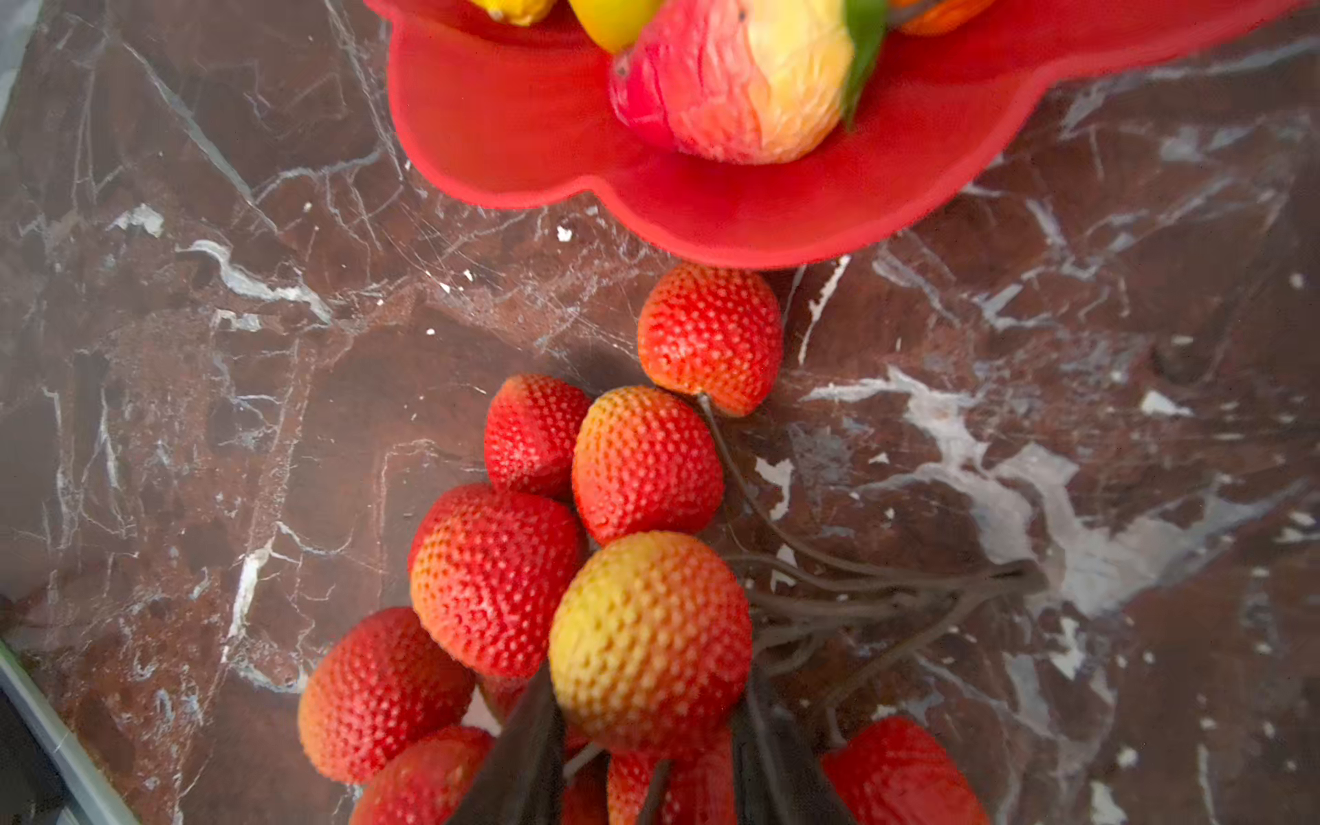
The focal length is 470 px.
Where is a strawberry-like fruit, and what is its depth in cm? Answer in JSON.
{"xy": [708, 328], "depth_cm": 11.2}
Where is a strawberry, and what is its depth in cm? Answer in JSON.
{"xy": [648, 476], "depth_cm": 10.3}
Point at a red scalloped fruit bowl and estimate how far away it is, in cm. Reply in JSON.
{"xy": [511, 133], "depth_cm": 13.4}
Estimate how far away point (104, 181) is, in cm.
27.9
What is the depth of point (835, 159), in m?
0.12
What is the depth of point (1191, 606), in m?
0.10
